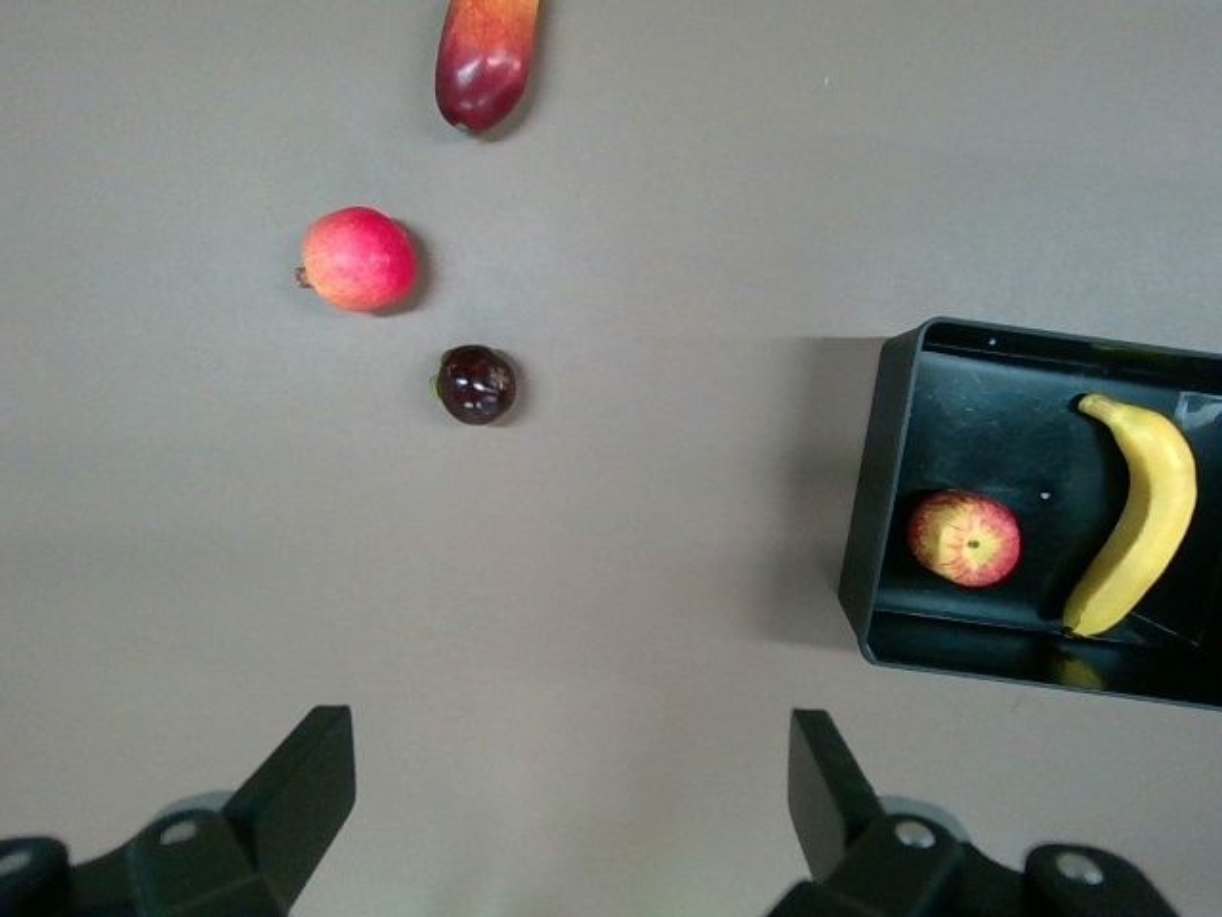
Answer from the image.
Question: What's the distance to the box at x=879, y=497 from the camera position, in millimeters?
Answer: 529 millimeters

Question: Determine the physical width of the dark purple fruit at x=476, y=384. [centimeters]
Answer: 5.9 centimeters

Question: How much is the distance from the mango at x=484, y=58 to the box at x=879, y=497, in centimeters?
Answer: 41.5 centimeters

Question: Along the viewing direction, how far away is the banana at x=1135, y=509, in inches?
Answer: 22.3 inches

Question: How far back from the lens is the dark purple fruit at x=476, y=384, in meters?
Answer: 0.547 meters

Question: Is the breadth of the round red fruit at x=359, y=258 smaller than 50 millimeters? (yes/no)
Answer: no

